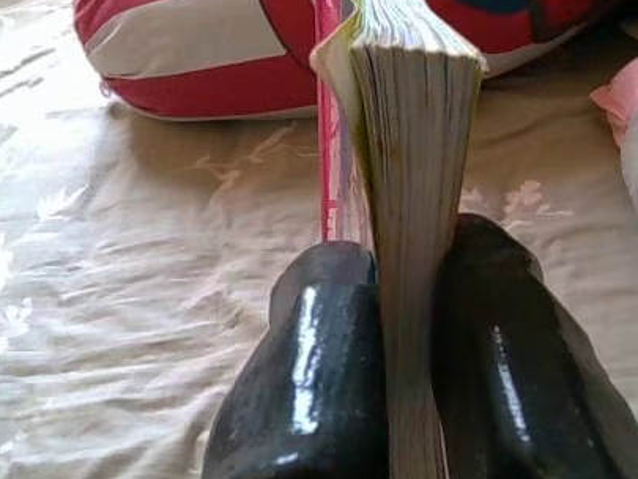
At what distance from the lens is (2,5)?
3.985ft

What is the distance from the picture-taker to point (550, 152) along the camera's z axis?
63.9 cm

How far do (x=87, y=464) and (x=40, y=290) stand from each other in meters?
0.22

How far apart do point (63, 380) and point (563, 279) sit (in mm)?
432

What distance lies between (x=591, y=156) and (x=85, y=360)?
0.52 meters

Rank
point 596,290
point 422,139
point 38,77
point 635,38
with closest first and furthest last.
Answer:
point 422,139 < point 596,290 < point 635,38 < point 38,77

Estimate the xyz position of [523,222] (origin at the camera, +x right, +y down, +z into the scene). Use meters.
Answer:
(0.193, -0.016, 0.580)

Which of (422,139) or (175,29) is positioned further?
(175,29)

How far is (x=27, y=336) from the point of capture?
592mm

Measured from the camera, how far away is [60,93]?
3.057 ft

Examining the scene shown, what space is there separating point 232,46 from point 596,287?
0.44 meters

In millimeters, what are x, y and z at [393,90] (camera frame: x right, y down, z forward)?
(9, -18, 75)

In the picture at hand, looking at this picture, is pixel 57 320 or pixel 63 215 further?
pixel 63 215

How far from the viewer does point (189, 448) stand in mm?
469

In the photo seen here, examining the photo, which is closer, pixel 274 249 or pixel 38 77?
pixel 274 249

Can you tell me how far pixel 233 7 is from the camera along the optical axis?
661 millimetres

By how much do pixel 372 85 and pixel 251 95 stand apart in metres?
0.66

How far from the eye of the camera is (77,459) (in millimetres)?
482

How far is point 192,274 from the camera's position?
0.61 m

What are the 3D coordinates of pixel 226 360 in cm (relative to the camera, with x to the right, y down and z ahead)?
(-7.7, 10.1, 52.6)

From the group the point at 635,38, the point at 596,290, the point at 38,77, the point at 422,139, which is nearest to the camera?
the point at 422,139

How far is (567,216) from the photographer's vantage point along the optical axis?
22.48 inches

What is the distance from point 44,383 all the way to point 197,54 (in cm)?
36.4
